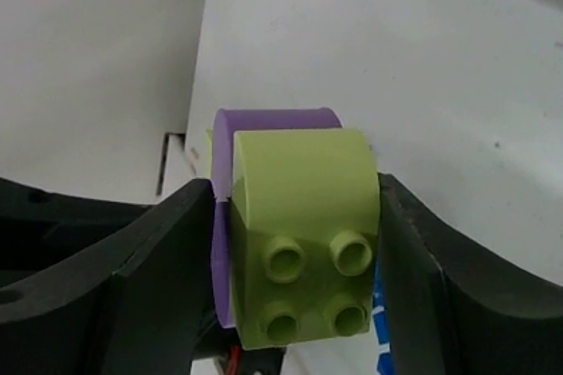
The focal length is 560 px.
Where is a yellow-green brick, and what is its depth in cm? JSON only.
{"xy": [304, 195], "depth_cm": 12.4}
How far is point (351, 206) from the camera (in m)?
0.126
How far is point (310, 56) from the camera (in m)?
0.390
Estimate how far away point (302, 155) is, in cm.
13.0
